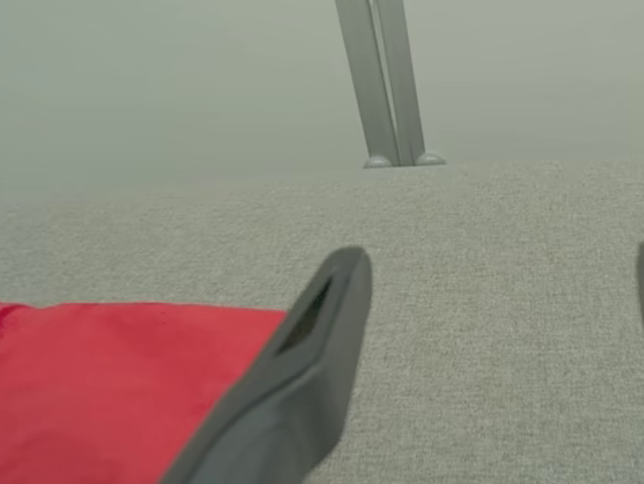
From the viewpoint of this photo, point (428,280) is 15.4 inches away.
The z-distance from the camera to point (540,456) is 10.9 inches.
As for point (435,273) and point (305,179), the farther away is point (305,179).
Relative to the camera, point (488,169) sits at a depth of 19.8 inches.
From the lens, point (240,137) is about 36.2 inches away.
